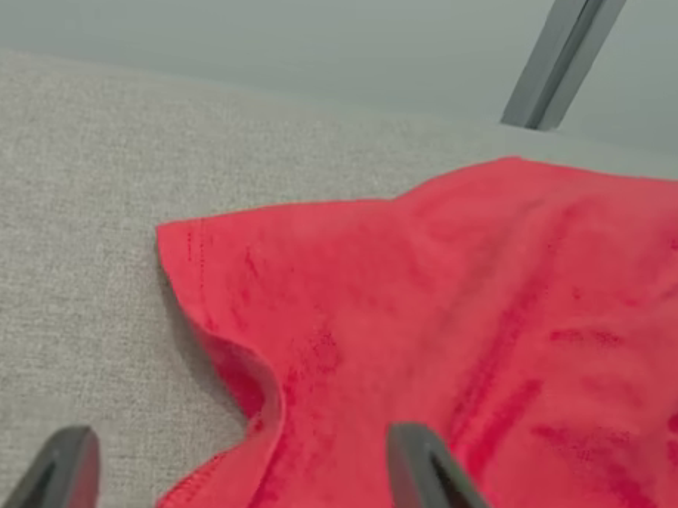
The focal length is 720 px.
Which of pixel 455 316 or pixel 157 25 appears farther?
pixel 157 25

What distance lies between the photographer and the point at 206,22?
659 mm

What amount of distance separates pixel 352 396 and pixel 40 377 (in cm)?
8.9

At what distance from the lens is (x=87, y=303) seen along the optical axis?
0.23 metres

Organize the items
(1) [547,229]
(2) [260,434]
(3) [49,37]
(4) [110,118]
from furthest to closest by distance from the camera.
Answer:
(3) [49,37]
(4) [110,118]
(1) [547,229]
(2) [260,434]

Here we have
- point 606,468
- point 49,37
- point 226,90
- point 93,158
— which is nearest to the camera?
point 606,468

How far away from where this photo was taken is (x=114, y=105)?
13.68 inches

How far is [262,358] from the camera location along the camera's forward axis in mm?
193

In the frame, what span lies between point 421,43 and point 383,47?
0.03 meters

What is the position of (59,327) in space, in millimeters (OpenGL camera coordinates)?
(-85, -21, -215)

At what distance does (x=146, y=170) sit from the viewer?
30.0cm

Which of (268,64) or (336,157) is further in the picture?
(268,64)

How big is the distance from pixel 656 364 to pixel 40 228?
0.20 m

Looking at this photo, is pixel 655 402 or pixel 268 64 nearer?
pixel 655 402

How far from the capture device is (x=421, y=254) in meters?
0.24

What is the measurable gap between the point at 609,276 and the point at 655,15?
0.56m

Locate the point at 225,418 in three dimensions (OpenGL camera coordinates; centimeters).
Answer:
(-3.3, -4.7, -20.3)

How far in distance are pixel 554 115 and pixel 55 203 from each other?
60.0 centimetres

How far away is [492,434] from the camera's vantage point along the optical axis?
19.0 cm

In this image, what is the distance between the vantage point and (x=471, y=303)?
8.84 inches

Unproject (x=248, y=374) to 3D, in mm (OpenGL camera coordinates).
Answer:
(-25, -33, -196)

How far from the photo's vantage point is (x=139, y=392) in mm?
203

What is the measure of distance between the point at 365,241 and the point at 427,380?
6.5 cm
